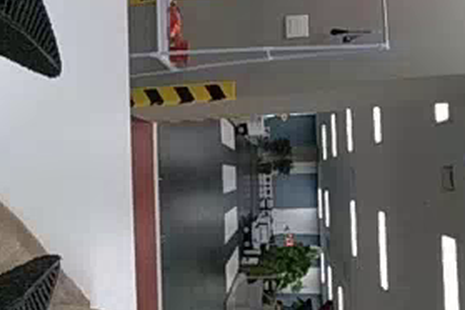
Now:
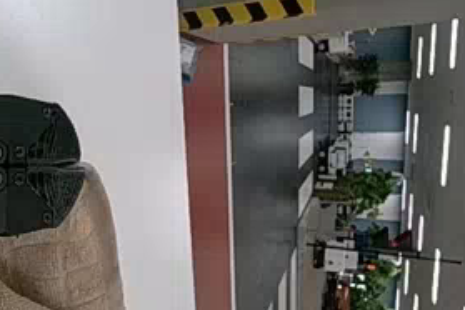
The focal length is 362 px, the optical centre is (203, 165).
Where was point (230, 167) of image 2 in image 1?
[159, 241]
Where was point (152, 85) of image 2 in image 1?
[108, 142]
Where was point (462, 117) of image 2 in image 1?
[363, 193]
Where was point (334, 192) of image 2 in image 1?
[259, 267]
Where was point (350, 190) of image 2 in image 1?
[275, 265]
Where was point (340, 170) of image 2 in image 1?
[264, 245]
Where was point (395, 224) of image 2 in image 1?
[317, 296]
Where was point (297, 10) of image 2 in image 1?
[220, 95]
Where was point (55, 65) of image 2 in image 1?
[36, 115]
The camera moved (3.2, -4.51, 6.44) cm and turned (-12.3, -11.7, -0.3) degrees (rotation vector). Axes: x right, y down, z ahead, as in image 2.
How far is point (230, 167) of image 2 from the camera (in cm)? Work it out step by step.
Same point in image 1: (159, 241)
Lens distortion: small
With the camera's turn undone = (159, 241) rotated by (12.3, 11.7, 0.3) degrees = (233, 162)
Parallax in y = 162 - 167 = -5 px, too small to triangulate
Depth ~ 318.6 cm
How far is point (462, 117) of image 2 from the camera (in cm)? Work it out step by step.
Same point in image 1: (363, 193)
Lens distortion: small
With the camera's turn undone = (363, 193) rotated by (12.3, 11.7, 0.3) degrees = (463, 114)
Parallax in y = 114 - 117 = -3 px, too small to triangulate
Depth ~ 608.4 cm
